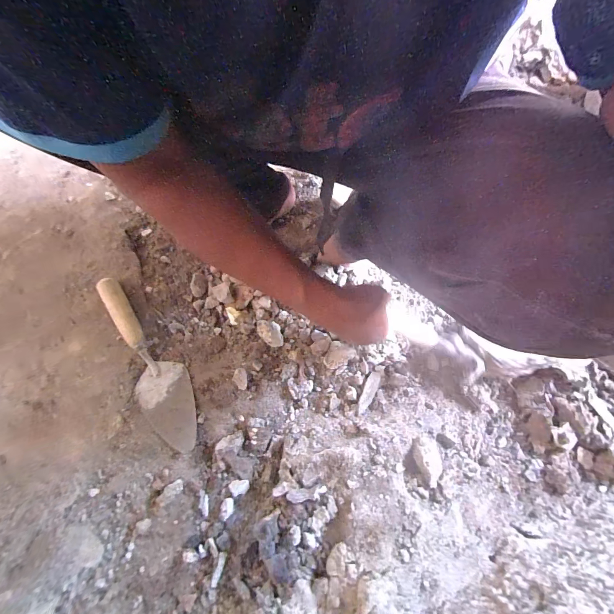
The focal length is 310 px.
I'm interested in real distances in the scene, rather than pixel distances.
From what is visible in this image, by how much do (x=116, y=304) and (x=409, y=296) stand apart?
1.696 ft

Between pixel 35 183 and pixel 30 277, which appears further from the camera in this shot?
pixel 35 183

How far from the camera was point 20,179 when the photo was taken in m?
0.61

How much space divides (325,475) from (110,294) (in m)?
0.43

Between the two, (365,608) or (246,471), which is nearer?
(365,608)

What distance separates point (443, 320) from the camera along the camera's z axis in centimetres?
58.2

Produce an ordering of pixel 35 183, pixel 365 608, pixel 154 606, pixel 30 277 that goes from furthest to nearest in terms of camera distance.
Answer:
pixel 35 183, pixel 30 277, pixel 154 606, pixel 365 608

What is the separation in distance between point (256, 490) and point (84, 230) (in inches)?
21.27

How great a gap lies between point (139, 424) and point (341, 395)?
0.31 meters

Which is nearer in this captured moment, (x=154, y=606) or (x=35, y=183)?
(x=154, y=606)

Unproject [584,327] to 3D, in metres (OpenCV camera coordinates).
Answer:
(0.157, 0.011, 0.175)

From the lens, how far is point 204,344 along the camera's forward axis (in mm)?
535

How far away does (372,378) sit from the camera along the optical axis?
50.4 cm

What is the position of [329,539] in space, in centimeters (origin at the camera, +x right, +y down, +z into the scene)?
(2.8, 28.3, 38.3)

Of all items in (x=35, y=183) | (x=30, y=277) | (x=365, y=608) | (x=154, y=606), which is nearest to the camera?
(x=365, y=608)

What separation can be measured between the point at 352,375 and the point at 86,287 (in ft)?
1.57

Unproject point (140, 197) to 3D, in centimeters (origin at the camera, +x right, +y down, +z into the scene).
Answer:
(-16.0, -10.6, 29.3)

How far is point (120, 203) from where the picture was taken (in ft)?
1.96

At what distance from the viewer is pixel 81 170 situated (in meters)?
0.62

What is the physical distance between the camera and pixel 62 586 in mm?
381

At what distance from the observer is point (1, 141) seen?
2.043ft

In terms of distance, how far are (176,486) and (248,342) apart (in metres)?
0.23

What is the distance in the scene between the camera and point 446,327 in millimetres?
577
